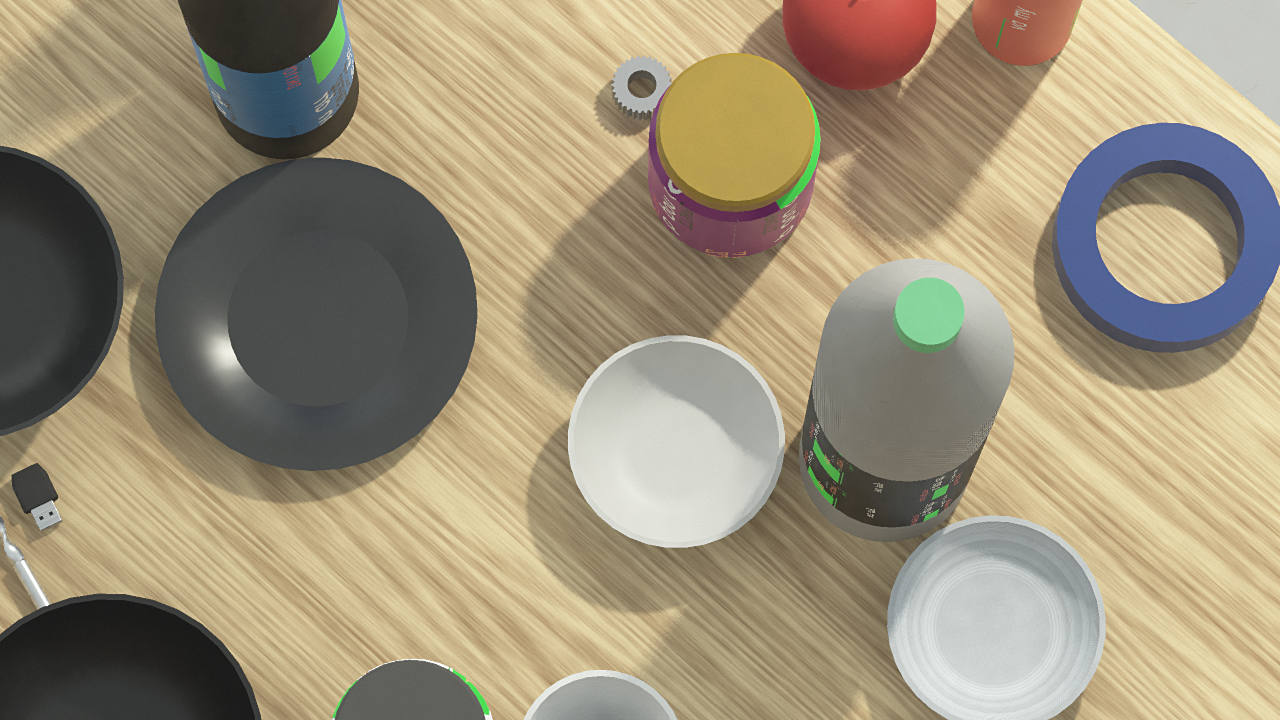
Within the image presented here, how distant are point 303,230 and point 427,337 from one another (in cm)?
8.7

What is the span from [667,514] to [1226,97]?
1.201 feet

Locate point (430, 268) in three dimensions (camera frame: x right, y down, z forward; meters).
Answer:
(-0.107, -0.047, 2.049)

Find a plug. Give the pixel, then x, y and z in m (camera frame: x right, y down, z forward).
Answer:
(37, 495), at (-0.304, 0.068, 2.025)

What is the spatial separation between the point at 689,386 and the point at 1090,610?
0.23 metres

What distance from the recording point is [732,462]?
2.03 m

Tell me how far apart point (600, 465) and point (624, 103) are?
0.19m

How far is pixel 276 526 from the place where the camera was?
2.03 meters

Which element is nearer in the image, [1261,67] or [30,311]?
[30,311]

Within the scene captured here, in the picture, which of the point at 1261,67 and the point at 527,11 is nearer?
the point at 527,11

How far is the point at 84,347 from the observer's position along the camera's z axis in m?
2.03

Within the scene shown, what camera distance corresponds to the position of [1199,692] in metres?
2.01

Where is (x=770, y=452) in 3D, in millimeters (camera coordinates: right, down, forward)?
(66, 47, 2017)

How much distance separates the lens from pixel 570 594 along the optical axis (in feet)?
6.63

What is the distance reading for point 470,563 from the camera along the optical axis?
2.03 meters

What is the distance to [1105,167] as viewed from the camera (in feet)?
6.72

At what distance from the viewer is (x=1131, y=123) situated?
2.08 metres
